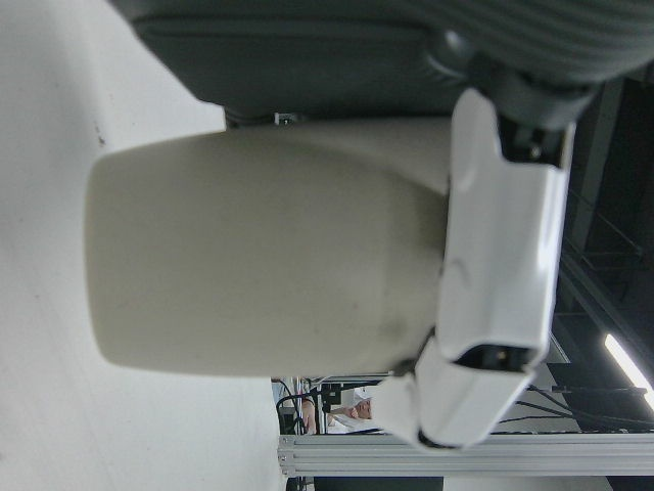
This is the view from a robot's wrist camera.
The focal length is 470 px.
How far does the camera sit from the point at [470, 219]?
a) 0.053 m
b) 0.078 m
b)

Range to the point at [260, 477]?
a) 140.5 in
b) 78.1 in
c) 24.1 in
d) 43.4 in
c)

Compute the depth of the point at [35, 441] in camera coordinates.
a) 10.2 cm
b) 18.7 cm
b)

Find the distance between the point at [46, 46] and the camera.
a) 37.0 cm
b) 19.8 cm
b)

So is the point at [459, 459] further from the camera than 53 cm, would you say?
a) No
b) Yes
b)

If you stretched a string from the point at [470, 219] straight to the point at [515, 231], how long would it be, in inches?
0.3 in

